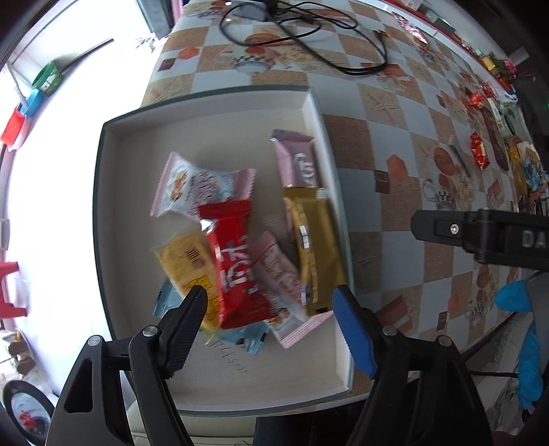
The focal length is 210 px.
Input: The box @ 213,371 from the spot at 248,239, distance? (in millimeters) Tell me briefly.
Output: Somewhere around 131 mm.
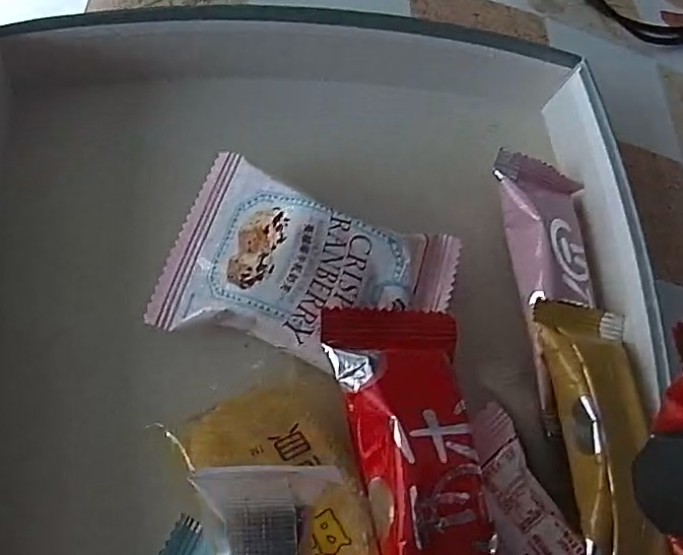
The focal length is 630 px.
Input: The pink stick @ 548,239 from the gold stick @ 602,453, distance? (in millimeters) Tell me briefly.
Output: Somewhere around 71 mm.
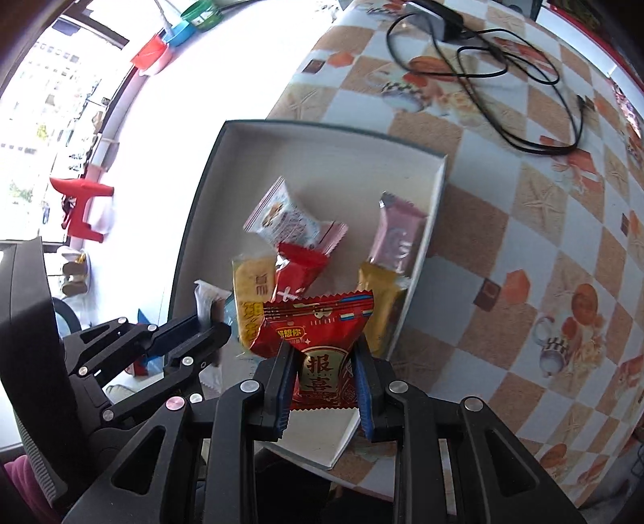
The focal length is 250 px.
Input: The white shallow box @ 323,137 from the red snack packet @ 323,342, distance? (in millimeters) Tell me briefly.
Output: Somewhere around 177 mm.
